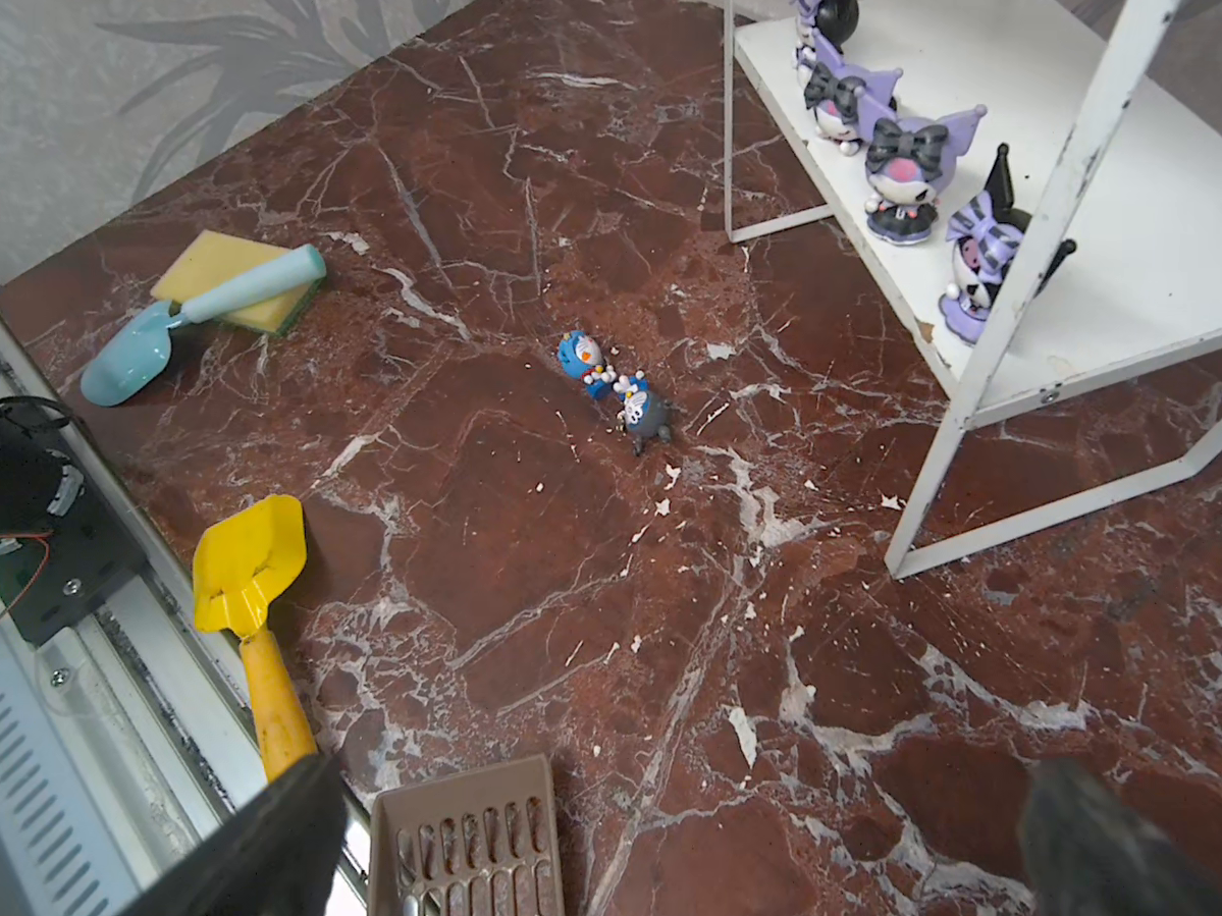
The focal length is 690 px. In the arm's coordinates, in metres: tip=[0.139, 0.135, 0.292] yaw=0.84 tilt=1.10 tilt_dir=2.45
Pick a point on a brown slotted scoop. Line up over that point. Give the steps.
Brown slotted scoop: pixel (464, 883)
Where the gripper would land: (720, 892)
Offset right in the picture ≈ -0.123 m
Offset up in the picture ≈ 0.005 m
Picture right, in the arm's axes = (cos(yaw), sin(yaw)) = (cos(0.84), sin(0.84)) = (0.667, 0.745)
Picture up, in the arm's axes = (-sin(yaw), cos(yaw)) = (-0.745, 0.667)
Move = offset right · picture right + offset up · picture up = -0.123 · (0.667, 0.745) + 0.005 · (-0.745, 0.667) = (-0.086, -0.088) m
Target = tip + move = (0.139, 0.135) + (-0.086, -0.088) = (0.053, 0.047) m
Distance to move = √((-0.086)² + (-0.088)²) = 0.123 m
Lined up before moving (within 0.02 m)? 0.123 ≥ 0.02, so no
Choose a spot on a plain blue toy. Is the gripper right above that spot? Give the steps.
Plain blue toy: pixel (579, 357)
Where the gripper would land: (720, 892)
Offset right in the picture ≈ -0.083 m
Offset up in the picture ≈ 0.289 m
Picture right, in the arm's axes = (cos(yaw), sin(yaw)) = (cos(0.84), sin(0.84)) = (0.667, 0.745)
Picture up, in the arm's axes = (-sin(yaw), cos(yaw)) = (-0.745, 0.667)
Move = offset right · picture right + offset up · picture up = -0.083 · (0.667, 0.745) + 0.289 · (-0.745, 0.667) = (-0.271, 0.131) m
Target = tip + move = (0.139, 0.135) + (-0.271, 0.131) = (-0.132, 0.266) m
Distance to move = √((-0.271)² + 0.131²) = 0.301 m
Lined up (within 0.02 m)? 0.301 ≥ 0.02, so no
